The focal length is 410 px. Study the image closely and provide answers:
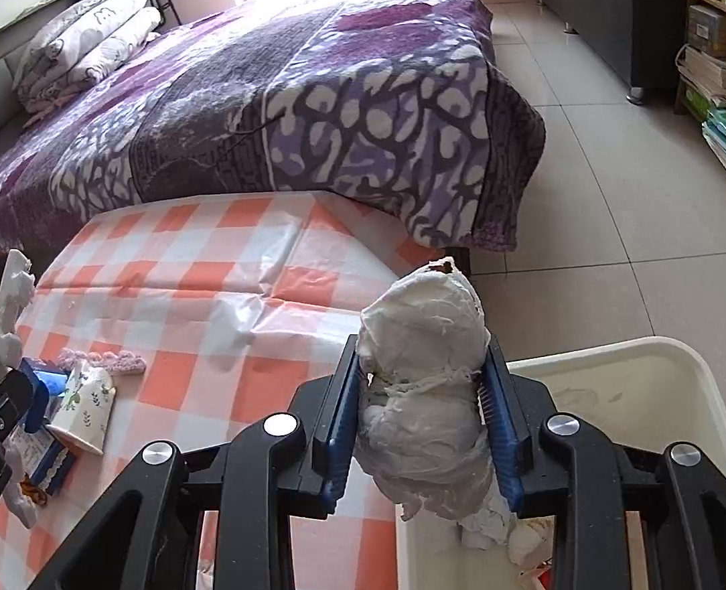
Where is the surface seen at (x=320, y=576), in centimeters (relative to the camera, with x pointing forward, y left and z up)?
(21.2, 3.3, -17.4)

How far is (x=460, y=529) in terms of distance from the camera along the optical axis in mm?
412

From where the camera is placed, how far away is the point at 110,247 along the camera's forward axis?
503 millimetres

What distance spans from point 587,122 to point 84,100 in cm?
165.1

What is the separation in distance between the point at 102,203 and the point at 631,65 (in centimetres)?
124.2

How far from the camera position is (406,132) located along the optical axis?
433mm

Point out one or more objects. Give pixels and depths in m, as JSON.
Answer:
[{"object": "purple bed", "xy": [291, 104], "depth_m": 0.471}, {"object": "crumpled white paper wad", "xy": [424, 325], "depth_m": 0.097}, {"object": "white bin", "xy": [712, 412], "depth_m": 0.196}]

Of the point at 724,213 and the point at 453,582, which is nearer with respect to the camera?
the point at 453,582

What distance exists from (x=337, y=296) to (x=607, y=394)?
9.73 inches

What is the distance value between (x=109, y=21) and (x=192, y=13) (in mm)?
1081

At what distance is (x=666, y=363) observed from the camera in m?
0.24

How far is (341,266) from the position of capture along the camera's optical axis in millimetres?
395

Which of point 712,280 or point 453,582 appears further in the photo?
point 712,280

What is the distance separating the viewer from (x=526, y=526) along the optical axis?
38.5cm

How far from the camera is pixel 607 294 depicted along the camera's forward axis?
56.4 centimetres

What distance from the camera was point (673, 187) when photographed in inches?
25.82

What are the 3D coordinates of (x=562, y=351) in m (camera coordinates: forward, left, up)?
(0.533, -0.278, -0.087)

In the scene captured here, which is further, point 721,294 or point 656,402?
point 721,294
